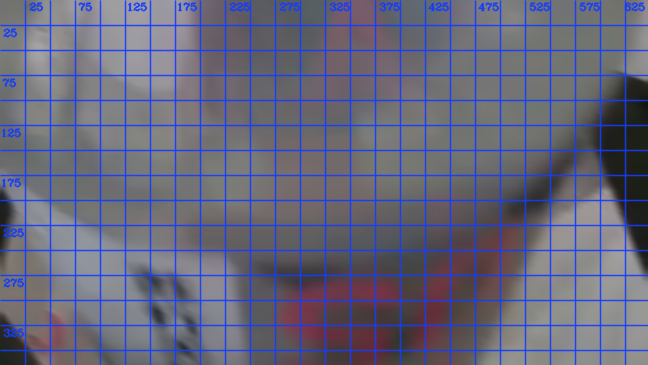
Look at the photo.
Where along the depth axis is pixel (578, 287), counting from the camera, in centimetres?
18.0
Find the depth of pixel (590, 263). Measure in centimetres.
18.6
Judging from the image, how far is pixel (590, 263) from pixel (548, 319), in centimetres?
1.9
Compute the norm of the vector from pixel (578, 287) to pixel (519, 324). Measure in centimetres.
1.5
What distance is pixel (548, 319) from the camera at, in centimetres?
17.5
